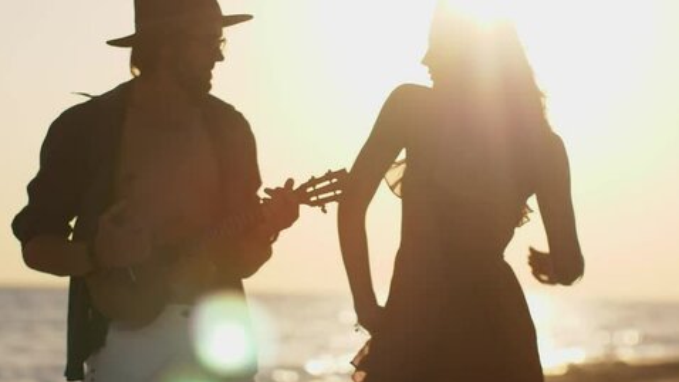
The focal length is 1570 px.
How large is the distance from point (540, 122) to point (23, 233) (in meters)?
1.80

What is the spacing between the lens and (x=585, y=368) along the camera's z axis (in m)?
28.9

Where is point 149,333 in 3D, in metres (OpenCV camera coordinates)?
(-0.64, 0.48, 5.28)

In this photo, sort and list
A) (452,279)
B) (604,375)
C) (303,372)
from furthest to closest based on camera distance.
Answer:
(303,372) > (604,375) > (452,279)

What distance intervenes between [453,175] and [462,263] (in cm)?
26

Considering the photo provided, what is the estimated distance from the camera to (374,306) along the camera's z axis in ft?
15.3

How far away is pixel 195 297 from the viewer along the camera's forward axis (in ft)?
17.6

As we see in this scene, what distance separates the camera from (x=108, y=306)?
526cm

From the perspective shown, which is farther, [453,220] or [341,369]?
[341,369]

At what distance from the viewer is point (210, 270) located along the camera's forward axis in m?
5.37

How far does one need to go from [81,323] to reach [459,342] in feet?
4.58

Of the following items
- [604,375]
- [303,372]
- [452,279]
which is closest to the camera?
[452,279]

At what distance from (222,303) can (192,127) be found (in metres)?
0.62

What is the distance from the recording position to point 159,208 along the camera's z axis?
211 inches

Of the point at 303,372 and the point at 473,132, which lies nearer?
the point at 473,132

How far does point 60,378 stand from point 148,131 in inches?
1909

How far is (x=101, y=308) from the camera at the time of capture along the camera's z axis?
529 centimetres

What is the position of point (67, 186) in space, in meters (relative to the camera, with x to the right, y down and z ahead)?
(-0.92, -0.01, 5.30)

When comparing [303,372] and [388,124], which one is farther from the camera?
[303,372]

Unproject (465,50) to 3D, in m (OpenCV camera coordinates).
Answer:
(0.37, -0.41, 4.61)

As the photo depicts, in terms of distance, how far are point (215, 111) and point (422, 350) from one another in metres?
1.35

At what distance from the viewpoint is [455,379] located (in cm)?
464

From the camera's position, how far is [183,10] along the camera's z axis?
5462 mm
